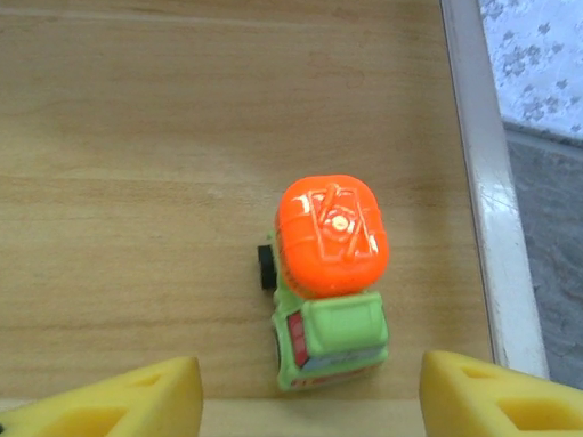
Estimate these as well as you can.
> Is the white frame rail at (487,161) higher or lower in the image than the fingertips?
higher
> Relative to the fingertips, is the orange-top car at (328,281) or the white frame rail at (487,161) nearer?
the orange-top car
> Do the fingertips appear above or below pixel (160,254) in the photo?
below
